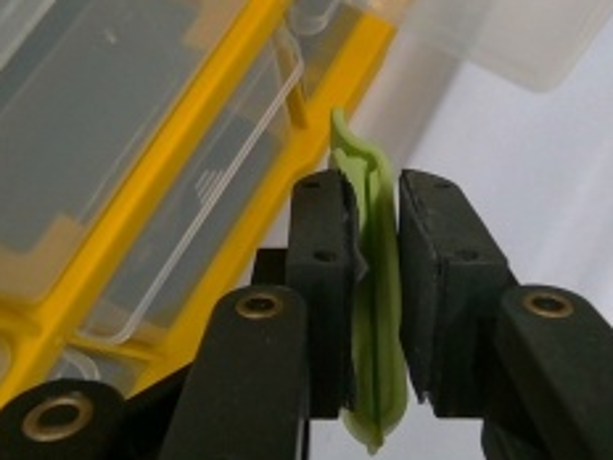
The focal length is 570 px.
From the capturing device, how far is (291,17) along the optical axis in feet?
0.623

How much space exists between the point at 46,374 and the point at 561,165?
9.37 inches

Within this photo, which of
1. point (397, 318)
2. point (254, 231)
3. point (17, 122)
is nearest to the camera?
point (397, 318)

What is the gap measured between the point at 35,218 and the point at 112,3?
2.11 inches

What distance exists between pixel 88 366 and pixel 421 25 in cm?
13.9

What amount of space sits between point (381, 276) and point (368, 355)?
1.3 cm

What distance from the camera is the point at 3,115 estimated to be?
4.70 inches

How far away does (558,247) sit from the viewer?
0.862ft

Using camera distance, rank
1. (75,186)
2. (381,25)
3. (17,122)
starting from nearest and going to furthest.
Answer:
(17,122)
(75,186)
(381,25)

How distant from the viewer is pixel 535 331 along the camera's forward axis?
67 mm

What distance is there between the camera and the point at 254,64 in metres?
0.183

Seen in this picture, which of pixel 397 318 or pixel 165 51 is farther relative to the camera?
pixel 165 51

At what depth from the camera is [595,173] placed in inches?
10.68

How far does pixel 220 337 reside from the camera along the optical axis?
0.219 ft

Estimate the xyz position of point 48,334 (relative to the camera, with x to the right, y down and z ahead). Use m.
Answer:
(-0.068, 0.028, 0.154)

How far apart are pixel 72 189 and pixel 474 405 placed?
0.111 m

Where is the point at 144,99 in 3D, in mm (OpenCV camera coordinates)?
(-43, -35, 154)

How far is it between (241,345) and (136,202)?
108 millimetres

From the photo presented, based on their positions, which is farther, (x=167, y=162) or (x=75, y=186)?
(x=167, y=162)

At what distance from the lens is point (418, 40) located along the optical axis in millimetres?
303

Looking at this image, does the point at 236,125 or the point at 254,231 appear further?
the point at 254,231

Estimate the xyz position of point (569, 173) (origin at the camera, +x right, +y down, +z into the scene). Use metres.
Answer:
(0.128, -0.028, 0.273)

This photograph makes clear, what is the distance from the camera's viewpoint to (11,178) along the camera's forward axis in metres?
0.129
